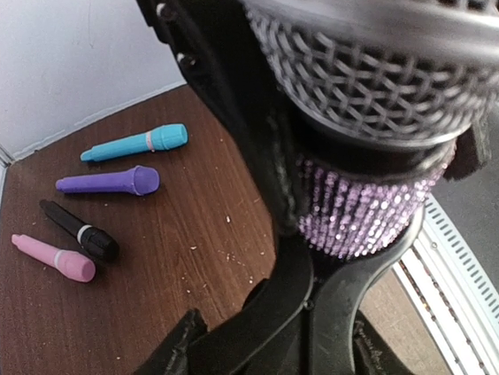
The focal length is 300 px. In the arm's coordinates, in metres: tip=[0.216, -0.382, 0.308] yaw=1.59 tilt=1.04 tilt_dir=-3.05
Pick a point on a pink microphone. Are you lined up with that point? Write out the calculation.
Pink microphone: at (71, 263)
Going straight down, the gripper lands at: (273, 326)
Error right in the picture ≈ -0.343 m
Error up in the picture ≈ 0.087 m
Picture right, in the arm's axes = (cos(yaw), sin(yaw)) = (cos(1.59), sin(1.59)) = (-0.019, 1.000)
Picture up, in the arm's axes = (-sin(yaw), cos(yaw)) = (-1.000, -0.019)
Move = error right * picture right + error up * picture up = -0.343 * (-0.019, 1.000) + 0.087 * (-1.000, -0.019) = (-0.080, -0.345) m
New position = tip + move = (0.216, -0.382) + (-0.080, -0.345) = (0.136, -0.727) m
Distance to move = sqrt((-0.080)^2 + (-0.345)^2) = 0.354 m
Lined up (within 0.02 m)? 0.354 >= 0.02, so no
